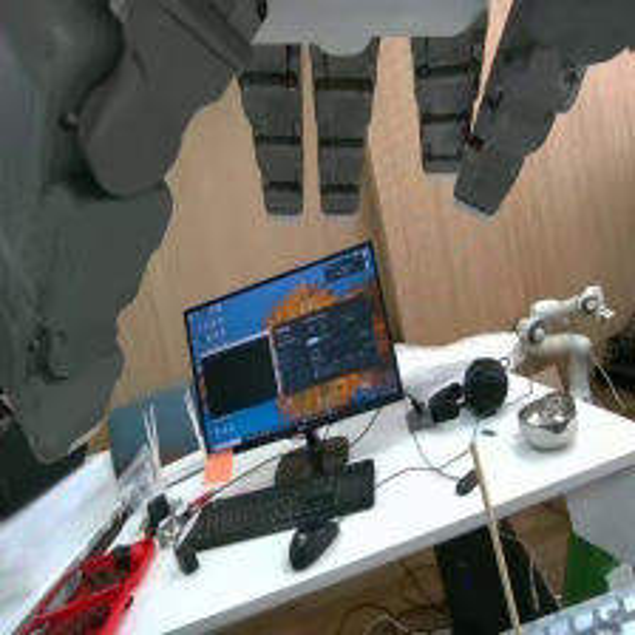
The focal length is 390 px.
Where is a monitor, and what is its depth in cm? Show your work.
Position in the image: (304, 350)
Edge pixels: (195, 391), (386, 319)
Apparent span = √((386 − 195)² + (391 − 319)²) = 204 px
Physical span ≈ 54.0 cm
Distance from the camera = focal length × physical span / apparent span = 390 × 54.0 / 204 = 103.2 cm
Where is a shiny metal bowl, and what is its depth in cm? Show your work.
Position in the image: (551, 420)
Edge pixels: (548, 395), (548, 449)
Apparent span = 449 − 395 = 54 px
Physical span ≈ 10.4 cm
Distance from the camera = focal length × physical span / apparent span = 390 × 10.4 / 54 = 75.1 cm
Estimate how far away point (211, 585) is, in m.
0.719
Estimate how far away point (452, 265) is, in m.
2.577
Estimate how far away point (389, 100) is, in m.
2.532
